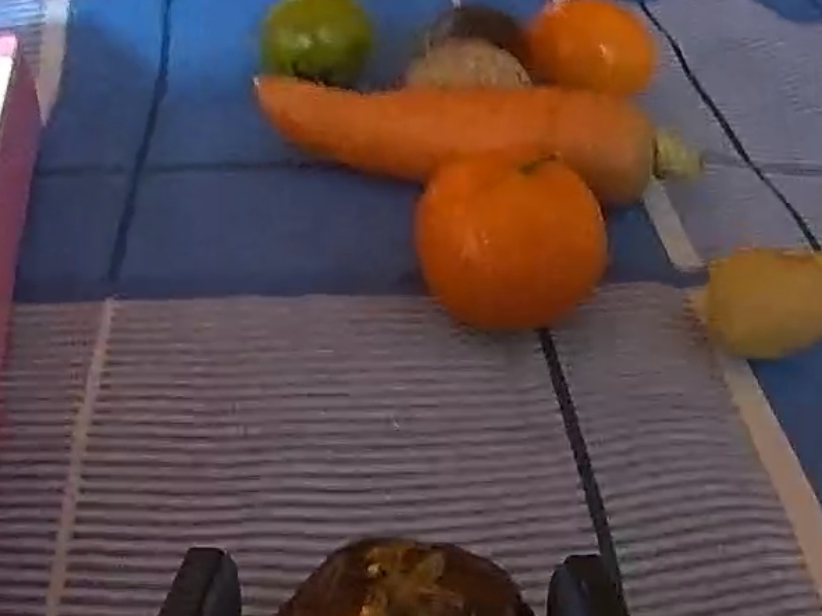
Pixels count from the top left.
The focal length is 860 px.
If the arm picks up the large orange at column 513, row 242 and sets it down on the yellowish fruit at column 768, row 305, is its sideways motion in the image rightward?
yes
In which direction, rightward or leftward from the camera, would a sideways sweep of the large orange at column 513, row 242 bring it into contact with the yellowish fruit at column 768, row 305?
rightward
